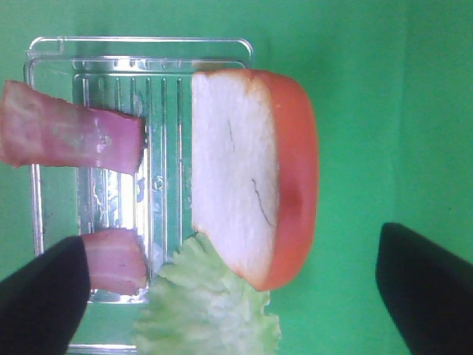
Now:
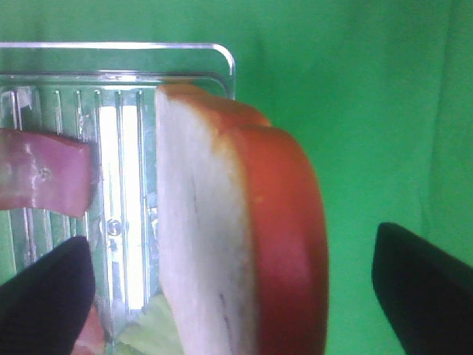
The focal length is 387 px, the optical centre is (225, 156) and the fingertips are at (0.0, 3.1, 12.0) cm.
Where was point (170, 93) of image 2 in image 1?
[208, 72]
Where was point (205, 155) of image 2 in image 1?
[240, 99]
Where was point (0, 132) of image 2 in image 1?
[75, 107]
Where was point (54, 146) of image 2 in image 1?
[115, 119]
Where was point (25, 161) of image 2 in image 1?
[91, 130]
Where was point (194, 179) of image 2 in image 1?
[230, 121]
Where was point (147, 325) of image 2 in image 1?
[181, 261]
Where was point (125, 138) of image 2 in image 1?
[167, 115]
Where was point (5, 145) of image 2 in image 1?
[78, 117]
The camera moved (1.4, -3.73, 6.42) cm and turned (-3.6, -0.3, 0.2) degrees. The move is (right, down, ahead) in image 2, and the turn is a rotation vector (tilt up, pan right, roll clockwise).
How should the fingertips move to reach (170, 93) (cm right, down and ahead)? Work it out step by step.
Match in image 1: (208, 72)
Lens distortion: small
Without the rotation = (208, 72) rotated by (3.6, 0.3, -0.2) degrees = (209, 46)
Shift in y = 46 - 93 = -47 px
Pixels from centre = 46 - 156 = -110 px
Depth = (focal length * move down - pixels from centre * move ahead) / shift = (387 * (-3.73) - (-110) * 6.42) / (-47) = (-1443.51 - (-706.2)) / (-47) = -737.31 / (-47) = 15.7 cm
Right of the camera = (x - centre x) * depth / focal length = (170 - 225) * 15.7 / 387 = -2.2 cm
Down from the camera = (y - centre y) * depth / focal length = (93 - 156) * 15.7 / 387 = -2.6 cm
Offset = (right, down, depth) - fingertips = (-2.2, -2.6, 15.7) - (0.0, 3.1, 12.0) = (-2.2, -5.7, 3.7) cm
Between the fingers? no
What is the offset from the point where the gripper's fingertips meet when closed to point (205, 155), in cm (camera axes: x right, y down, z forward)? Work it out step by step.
Match in image 1: (240, 99)
Lens distortion: small
Without the rotation = (240, 99) rotated by (3.6, 0.3, -0.2) degrees = (242, 74)
Shift in y = 74 - 155 = -81 px
Pixels from centre = 74 - 156 = -82 px
Depth = (focal length * move down - pixels from centre * move ahead) / shift = (387 * (-3.73) - (-82) * 6.42) / (-81) = (-1443.51 - (-526.44)) / (-81) = -917.07 / (-81) = 11.3 cm
Right of the camera = (x - centre x) * depth / focal length = (205 - 225) * 11.3 / 387 = -0.6 cm
Down from the camera = (y - centre y) * depth / focal length = (155 - 156) * 11.3 / 387 = 0.0 cm
Offset = (right, down, depth) - fingertips = (-0.6, 0.0, 11.3) - (0.0, 3.1, 12.0) = (-0.6, -3.1, -0.7) cm
Between the fingers? no
